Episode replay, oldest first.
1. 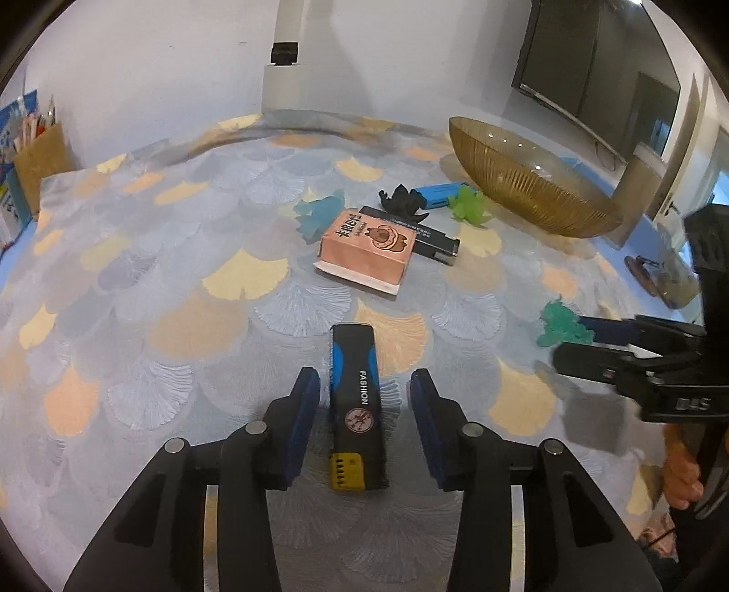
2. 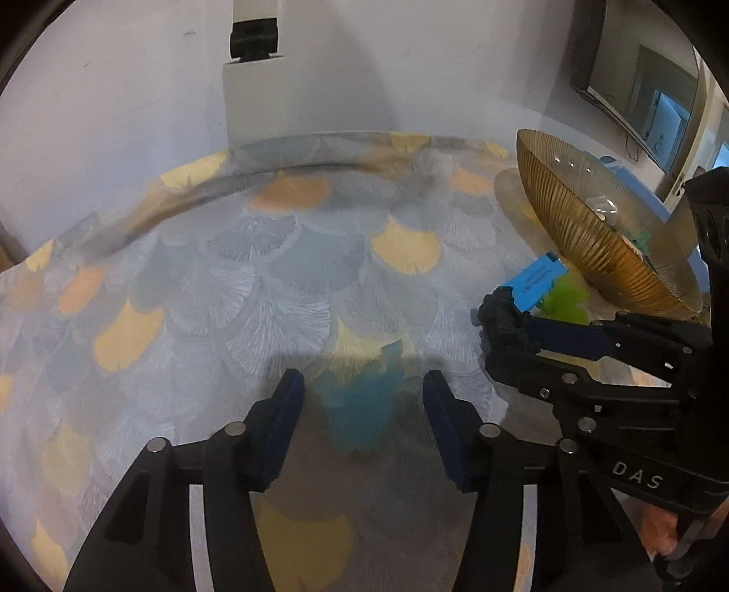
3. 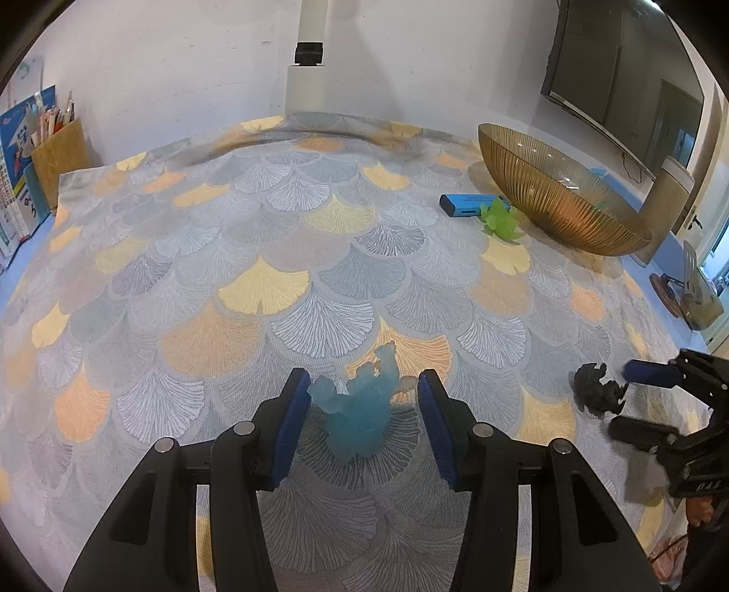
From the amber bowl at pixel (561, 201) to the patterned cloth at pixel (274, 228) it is 0.24 meters.
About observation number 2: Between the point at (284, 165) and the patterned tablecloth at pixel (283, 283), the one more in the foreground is the patterned tablecloth at pixel (283, 283).
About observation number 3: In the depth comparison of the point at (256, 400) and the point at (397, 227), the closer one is the point at (256, 400).
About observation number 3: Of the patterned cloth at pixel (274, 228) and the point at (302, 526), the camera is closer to the point at (302, 526).
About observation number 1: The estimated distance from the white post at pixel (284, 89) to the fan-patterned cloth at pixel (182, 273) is 0.25 meters.
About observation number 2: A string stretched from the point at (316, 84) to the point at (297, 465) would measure 0.30 meters.
